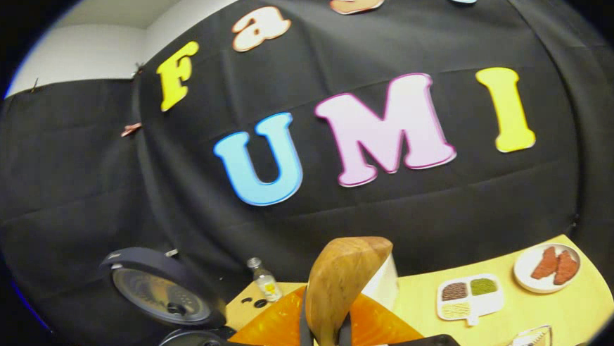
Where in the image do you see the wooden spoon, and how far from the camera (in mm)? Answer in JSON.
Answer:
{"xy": [341, 278], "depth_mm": 90}

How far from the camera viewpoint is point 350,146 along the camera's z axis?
0.663 metres

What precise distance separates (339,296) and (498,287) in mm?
569

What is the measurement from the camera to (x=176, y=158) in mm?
977

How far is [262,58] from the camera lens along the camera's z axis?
2.356 feet

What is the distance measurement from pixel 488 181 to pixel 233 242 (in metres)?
1.021

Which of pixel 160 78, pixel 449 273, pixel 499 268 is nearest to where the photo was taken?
pixel 499 268

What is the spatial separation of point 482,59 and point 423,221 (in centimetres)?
65.0

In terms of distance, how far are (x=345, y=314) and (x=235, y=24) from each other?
109.1 cm

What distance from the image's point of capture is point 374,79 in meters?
0.605

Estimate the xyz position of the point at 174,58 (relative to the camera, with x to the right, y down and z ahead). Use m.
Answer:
(-0.704, -0.689, 0.884)

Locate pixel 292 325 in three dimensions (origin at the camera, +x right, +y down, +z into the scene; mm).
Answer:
(-8, 77, 80)

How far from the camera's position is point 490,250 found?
21.38 inches

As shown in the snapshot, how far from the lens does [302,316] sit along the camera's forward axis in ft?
0.287

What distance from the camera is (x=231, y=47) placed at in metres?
0.759

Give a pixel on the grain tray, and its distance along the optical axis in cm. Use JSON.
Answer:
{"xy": [469, 296], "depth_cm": 36.2}

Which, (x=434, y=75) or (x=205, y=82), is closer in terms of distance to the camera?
(x=434, y=75)

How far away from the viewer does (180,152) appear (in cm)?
96.0

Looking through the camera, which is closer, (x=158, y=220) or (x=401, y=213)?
(x=401, y=213)
